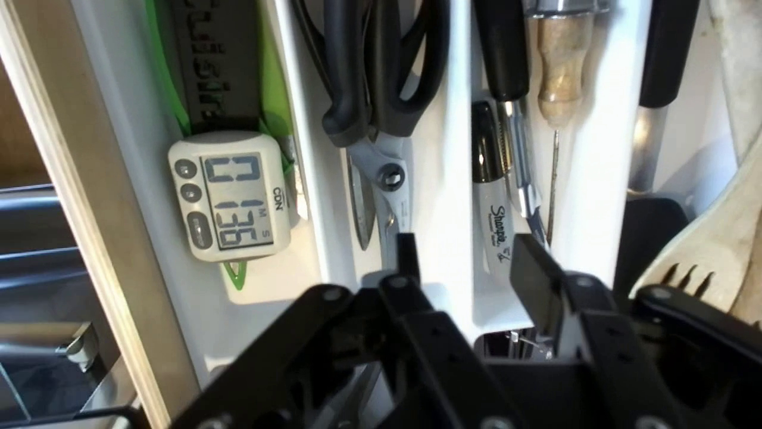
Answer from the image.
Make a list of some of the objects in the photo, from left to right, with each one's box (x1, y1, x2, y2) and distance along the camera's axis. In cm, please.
1. white drawer organizer: [73, 0, 650, 386], 31.3 cm
2. white digital timer: [168, 130, 291, 262], 26.3 cm
3. black handled scissors: [292, 0, 449, 268], 23.4 cm
4. Sharpie marker: [471, 101, 514, 285], 30.0 cm
5. black handled metal tool: [473, 0, 547, 245], 25.4 cm
6. black spatula: [613, 0, 699, 309], 31.5 cm
7. black handled metal tool: [629, 0, 699, 194], 26.1 cm
8. wooden fork: [630, 136, 762, 312], 27.3 cm

